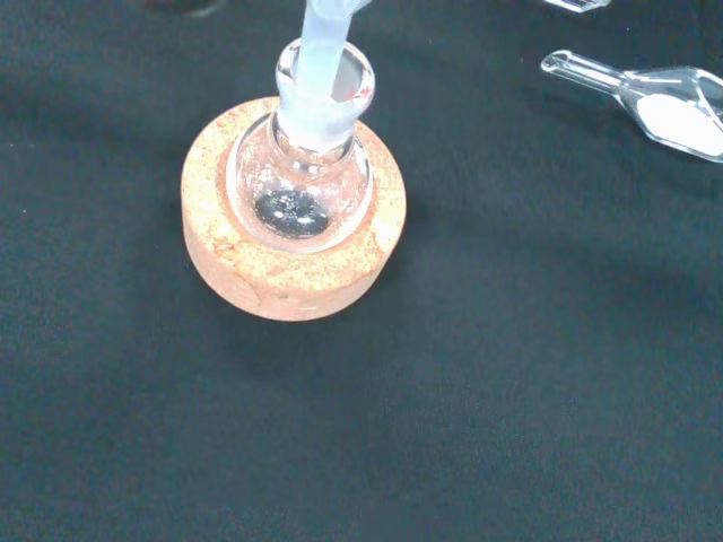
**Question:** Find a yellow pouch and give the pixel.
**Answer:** I can't see the yellow pouch here.

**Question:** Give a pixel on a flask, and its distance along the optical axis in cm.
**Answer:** column 299, row 186, 22.7 cm

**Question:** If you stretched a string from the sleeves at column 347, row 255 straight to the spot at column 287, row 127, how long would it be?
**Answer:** I don't see any sleeves in this image.

